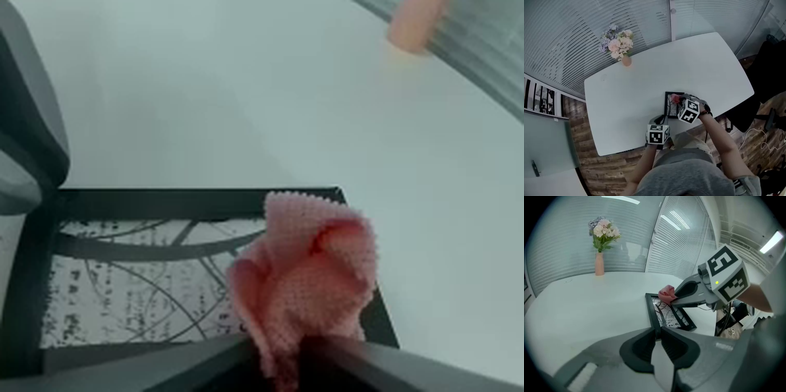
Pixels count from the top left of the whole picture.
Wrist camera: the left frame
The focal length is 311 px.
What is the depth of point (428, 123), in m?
0.271
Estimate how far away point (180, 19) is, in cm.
29.0
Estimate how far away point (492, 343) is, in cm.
14.3
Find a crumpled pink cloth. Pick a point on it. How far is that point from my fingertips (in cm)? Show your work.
Where the fingertips would meet: pixel (267, 325), depth: about 10.7 cm
Crumpled pink cloth: pixel (307, 268), depth: about 10.6 cm
Ahead = object depth - fingertip depth = 10.6 - 10.7 = -0.1 cm
Right of the fingertips: about 1.4 cm
Down from the fingertips: about -2.2 cm
Total distance = sqrt(ahead^2 + right^2 + down^2) = sqrt((-0.1)^2 + 1.4^2 + (-2.2)^2) = 2.6 cm
